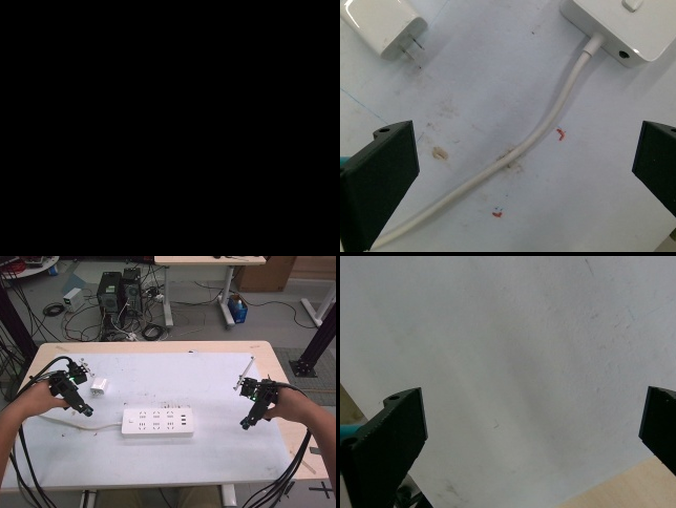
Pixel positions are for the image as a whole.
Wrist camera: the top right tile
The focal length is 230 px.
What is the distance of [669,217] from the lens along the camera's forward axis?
0.216 m

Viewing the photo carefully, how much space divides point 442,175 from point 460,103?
0.230ft

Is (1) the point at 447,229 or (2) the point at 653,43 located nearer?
(2) the point at 653,43

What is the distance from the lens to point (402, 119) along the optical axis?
208mm

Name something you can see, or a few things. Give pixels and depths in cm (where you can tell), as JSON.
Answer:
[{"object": "cord", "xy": [519, 152]}, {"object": "adapter", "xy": [384, 24], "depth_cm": 17.4}]

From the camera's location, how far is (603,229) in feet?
0.715

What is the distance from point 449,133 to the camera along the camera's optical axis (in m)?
0.209

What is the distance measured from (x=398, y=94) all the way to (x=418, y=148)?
0.052 m

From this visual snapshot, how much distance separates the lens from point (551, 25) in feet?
0.655

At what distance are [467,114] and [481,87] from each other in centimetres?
2.7

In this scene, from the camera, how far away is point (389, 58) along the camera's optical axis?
0.635 feet

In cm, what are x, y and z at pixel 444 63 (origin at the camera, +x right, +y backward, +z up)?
(-5.7, -20.3, 5.6)

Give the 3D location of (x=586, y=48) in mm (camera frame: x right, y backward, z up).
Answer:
(64, -188, 64)

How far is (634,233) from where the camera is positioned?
0.716ft

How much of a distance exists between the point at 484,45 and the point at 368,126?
0.130m

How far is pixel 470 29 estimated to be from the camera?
200 mm

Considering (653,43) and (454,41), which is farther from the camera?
(454,41)
